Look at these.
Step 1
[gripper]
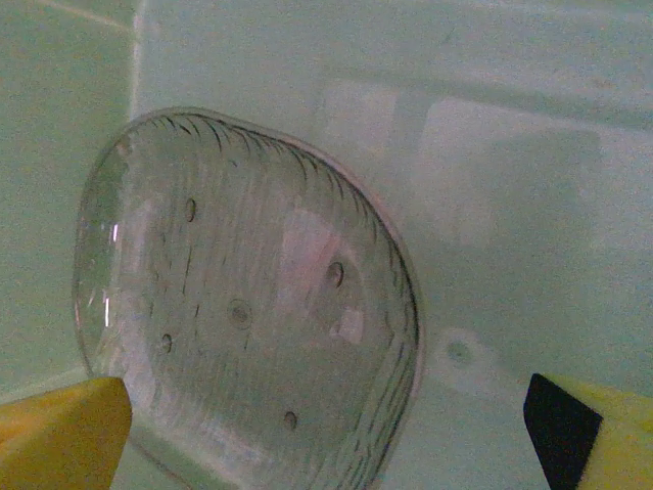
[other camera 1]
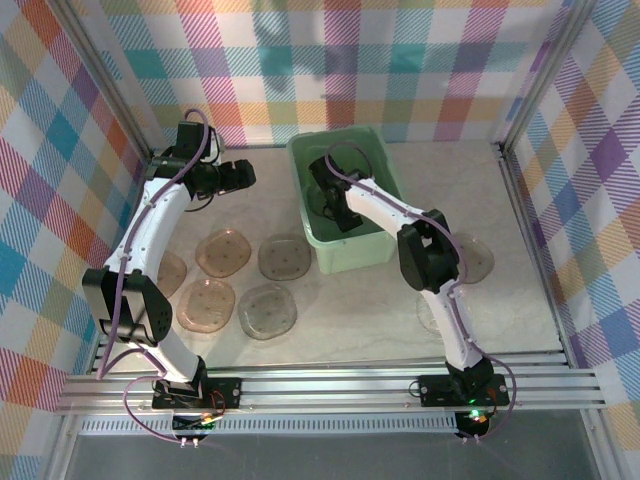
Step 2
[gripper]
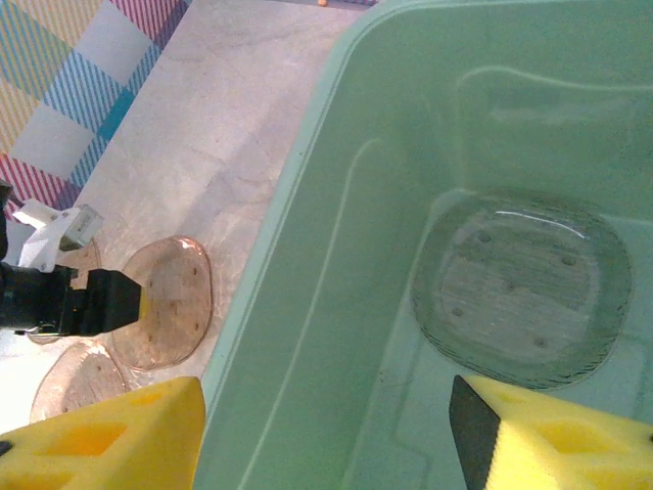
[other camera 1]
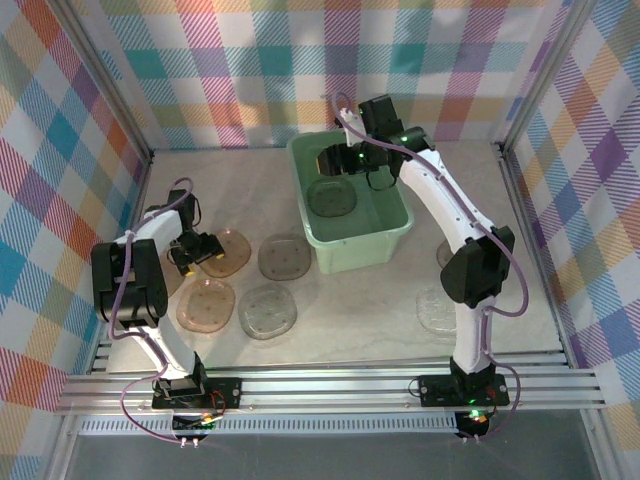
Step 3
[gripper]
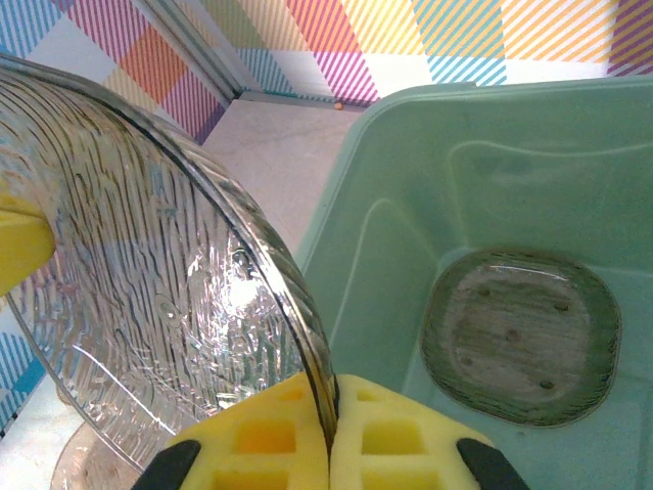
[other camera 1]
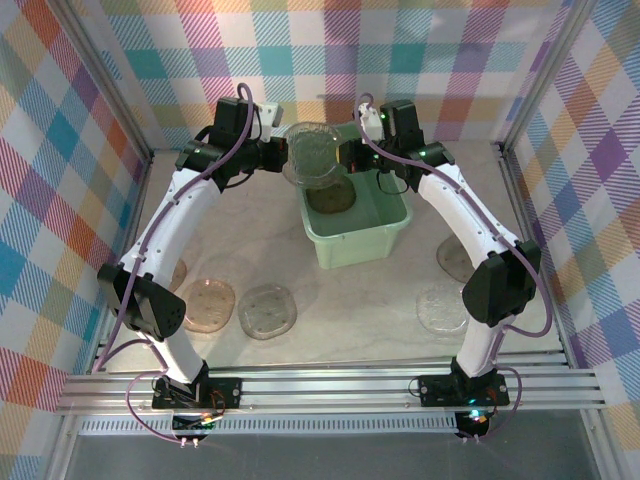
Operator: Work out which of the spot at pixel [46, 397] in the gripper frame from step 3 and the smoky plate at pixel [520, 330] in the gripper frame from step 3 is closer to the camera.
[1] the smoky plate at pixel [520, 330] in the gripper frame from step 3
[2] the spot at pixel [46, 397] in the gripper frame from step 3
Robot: 1
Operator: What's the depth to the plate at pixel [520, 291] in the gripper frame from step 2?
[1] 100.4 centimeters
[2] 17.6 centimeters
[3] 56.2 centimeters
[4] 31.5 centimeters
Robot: 4
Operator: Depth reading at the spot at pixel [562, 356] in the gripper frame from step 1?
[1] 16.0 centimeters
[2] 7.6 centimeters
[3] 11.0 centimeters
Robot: 3
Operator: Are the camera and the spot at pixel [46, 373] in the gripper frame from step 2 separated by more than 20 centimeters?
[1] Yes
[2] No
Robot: 1
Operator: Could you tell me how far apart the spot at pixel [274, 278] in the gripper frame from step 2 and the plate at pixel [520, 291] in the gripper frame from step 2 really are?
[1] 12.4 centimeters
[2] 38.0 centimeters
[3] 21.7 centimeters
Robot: 3
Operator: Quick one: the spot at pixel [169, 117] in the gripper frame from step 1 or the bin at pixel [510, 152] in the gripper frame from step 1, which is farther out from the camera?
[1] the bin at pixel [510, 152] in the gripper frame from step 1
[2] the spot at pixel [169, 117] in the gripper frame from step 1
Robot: 2
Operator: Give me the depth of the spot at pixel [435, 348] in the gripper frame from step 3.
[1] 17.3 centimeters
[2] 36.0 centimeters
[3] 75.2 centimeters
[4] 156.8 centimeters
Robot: 2
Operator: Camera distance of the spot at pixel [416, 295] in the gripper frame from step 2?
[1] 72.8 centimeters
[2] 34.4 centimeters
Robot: 2
